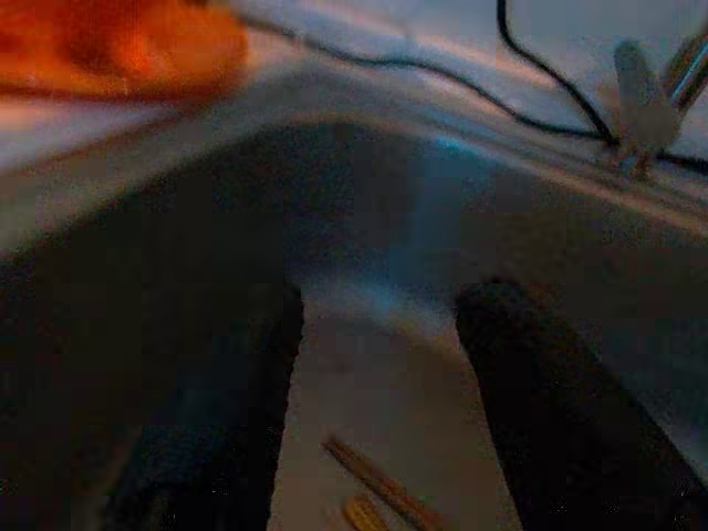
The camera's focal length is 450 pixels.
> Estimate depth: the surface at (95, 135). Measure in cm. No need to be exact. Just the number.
21
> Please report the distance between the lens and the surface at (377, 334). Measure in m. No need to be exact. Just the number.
0.37
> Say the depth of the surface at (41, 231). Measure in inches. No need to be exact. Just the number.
6
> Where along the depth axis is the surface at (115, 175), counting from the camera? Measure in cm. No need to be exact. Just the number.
19
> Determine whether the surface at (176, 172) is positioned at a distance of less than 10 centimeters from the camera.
No.
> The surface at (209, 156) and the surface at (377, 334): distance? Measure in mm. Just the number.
203
